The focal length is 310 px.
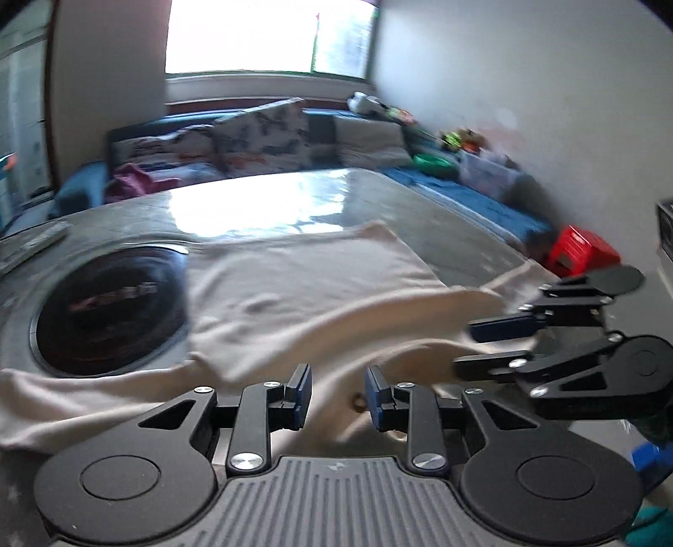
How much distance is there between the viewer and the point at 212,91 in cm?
194.8

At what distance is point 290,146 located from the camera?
5.876 feet

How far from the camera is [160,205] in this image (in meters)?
0.486

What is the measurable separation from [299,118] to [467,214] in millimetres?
1193

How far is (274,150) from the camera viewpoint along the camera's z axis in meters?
1.746

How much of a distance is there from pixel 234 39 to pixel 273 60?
0.423m

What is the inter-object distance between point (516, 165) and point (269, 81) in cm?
206.6

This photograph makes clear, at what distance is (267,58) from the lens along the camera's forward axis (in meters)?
2.090

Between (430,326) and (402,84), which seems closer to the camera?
(430,326)

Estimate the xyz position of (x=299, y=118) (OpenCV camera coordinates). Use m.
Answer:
(-0.236, -1.137, 1.762)

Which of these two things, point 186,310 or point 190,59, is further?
point 190,59

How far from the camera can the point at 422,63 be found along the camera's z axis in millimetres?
2091

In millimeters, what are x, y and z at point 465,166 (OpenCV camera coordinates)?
(892, -903, 1904)

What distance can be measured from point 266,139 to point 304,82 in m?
1.135

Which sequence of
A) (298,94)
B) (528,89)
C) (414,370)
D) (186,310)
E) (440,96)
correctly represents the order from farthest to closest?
(298,94) → (440,96) → (528,89) → (186,310) → (414,370)

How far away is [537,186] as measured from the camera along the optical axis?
5.649 ft

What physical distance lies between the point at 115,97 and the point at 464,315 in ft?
6.598

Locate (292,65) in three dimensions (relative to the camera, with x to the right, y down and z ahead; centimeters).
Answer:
(-39.6, -209.3, 224.6)

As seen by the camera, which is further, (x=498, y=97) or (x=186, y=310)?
(x=498, y=97)

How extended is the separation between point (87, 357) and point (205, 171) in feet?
5.009

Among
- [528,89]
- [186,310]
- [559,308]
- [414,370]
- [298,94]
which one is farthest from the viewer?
[298,94]

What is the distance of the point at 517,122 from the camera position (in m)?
1.664

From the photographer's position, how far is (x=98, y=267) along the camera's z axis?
1.062 ft
